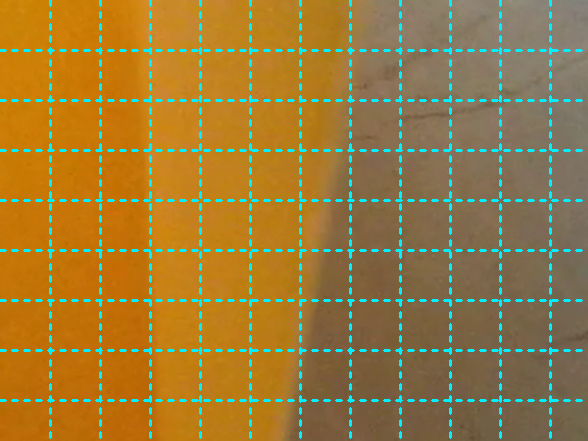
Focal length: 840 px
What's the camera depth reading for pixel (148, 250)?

Estimated at 2.8 inches.

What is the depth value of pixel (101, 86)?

Roughly 2.8 inches.

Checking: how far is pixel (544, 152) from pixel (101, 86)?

Somewhere around 1.6 inches.

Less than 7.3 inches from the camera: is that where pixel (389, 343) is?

Yep

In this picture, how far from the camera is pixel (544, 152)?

Its depth is about 3.2 inches.

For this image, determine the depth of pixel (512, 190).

3.2 inches, roughly.

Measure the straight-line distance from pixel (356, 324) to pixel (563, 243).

Best guess: 1.0 inches.

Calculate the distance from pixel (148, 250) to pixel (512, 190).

Roughly 1.4 inches.

